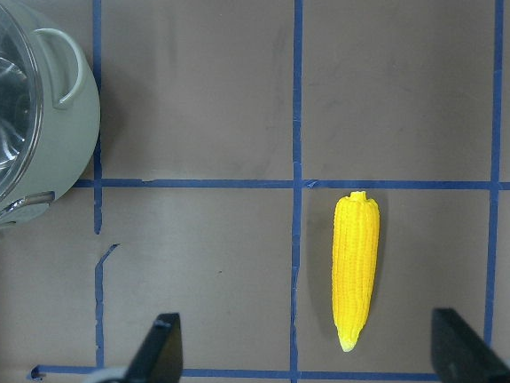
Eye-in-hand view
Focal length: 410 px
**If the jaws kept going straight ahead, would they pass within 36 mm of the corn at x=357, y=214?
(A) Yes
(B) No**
B

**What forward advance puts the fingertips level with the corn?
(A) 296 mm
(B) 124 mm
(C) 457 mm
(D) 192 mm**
A

